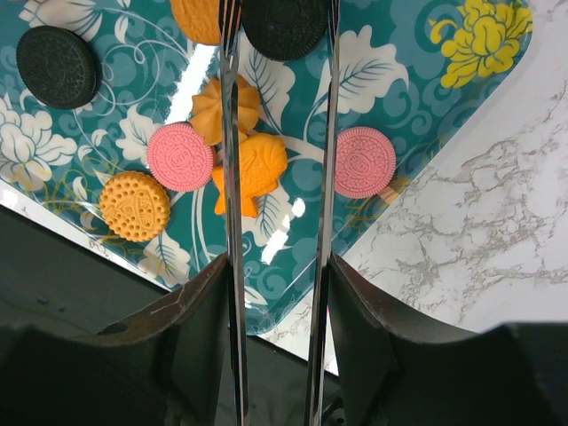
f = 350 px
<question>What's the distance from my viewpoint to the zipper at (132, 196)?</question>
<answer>Not found.</answer>
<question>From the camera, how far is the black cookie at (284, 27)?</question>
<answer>18.5 centimeters.</answer>
